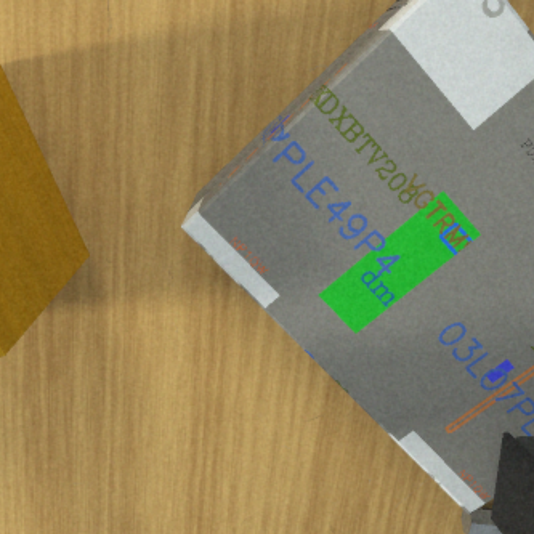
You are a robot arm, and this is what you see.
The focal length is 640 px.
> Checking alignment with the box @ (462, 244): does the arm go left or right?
Right.
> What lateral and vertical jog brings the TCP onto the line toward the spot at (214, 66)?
6 mm left, then 86 mm up.
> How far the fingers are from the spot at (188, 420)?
Approximately 53 mm.
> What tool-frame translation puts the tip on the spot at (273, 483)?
11 mm right, then 32 mm down, then 51 mm forward.
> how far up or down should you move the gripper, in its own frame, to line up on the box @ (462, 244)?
48 mm up.
